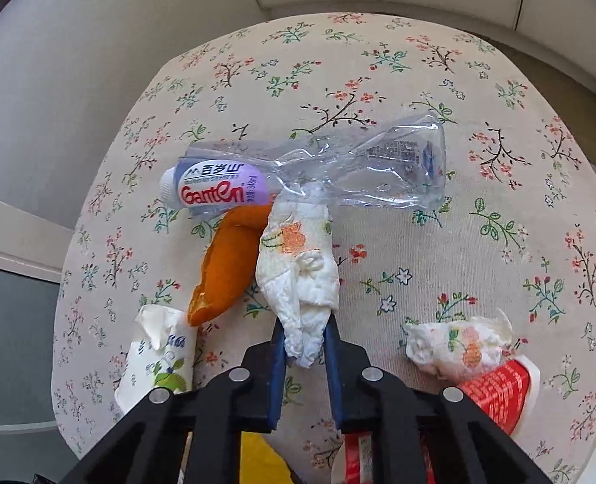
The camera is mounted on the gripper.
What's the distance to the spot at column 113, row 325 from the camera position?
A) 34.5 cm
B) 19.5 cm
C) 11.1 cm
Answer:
B
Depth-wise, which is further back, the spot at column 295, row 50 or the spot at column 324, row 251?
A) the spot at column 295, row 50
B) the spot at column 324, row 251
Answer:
A
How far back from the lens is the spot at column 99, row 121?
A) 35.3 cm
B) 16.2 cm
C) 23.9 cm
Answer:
A
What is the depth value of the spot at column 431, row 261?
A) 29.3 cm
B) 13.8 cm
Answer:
B
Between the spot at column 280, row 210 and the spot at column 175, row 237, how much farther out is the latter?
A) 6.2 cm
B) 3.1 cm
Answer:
A
